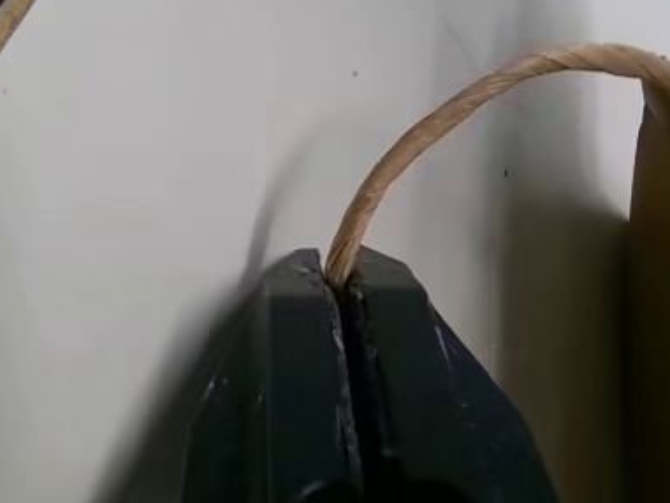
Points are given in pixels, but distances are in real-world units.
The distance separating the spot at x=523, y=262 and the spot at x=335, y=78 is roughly 6.6 centimetres.
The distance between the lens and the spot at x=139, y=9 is 8.9 centimetres.
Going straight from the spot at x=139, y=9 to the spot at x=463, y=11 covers 10.6 centimetres.
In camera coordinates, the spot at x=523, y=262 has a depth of 16.2 centimetres.
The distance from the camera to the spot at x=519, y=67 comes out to 10.2 centimetres.
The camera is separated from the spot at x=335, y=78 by 12.4 centimetres.
